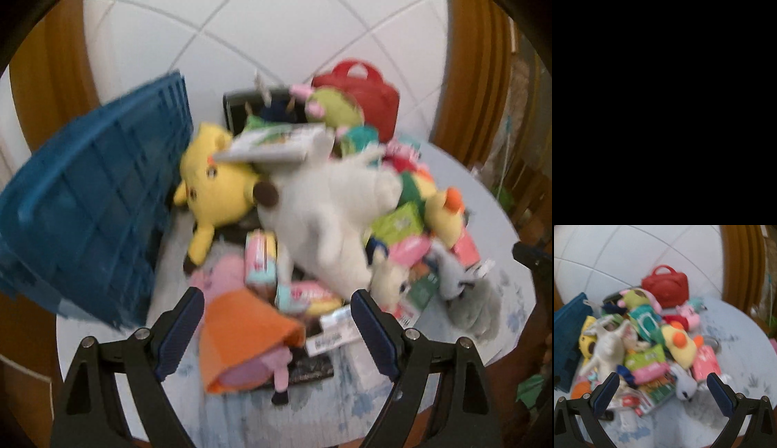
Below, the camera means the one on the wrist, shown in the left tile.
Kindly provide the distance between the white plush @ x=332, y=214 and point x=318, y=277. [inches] 3.4 inches
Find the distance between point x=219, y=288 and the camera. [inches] 10.7 inches
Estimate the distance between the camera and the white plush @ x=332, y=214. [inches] 9.0 inches
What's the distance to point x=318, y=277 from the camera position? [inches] 10.4 inches
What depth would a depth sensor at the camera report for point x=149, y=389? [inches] 1.7 inches
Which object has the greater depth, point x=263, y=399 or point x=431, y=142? point x=431, y=142
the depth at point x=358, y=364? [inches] 9.8 inches
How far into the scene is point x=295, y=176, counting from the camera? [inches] 11.2 inches
